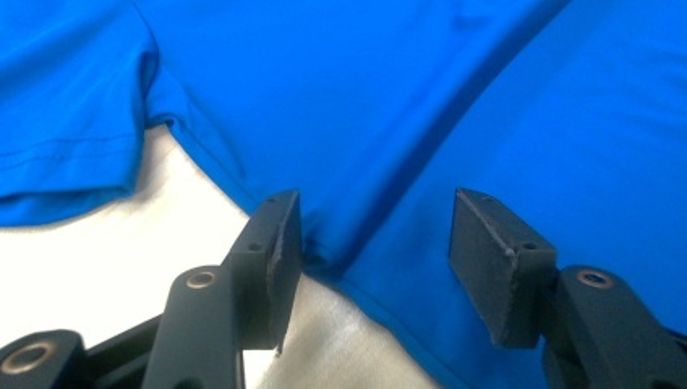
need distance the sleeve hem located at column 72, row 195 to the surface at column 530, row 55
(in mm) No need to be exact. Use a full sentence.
distance from the sleeve hem located at column 72, row 195 to the surface at column 530, row 55 is roughly 179 mm
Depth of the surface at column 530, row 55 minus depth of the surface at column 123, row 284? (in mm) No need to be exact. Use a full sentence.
Along the optical axis, the surface at column 530, row 55 is offset behind the surface at column 123, row 284 by 31 mm.
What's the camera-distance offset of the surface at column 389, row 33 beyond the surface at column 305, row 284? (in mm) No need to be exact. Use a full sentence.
The range offset of the surface at column 389, row 33 beyond the surface at column 305, row 284 is 49 mm.
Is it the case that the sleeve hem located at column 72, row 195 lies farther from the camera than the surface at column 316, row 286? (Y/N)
Y
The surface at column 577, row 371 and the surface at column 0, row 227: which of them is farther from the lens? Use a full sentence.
Between the surface at column 577, row 371 and the surface at column 0, row 227, the object deeper in the scene is the surface at column 0, row 227.
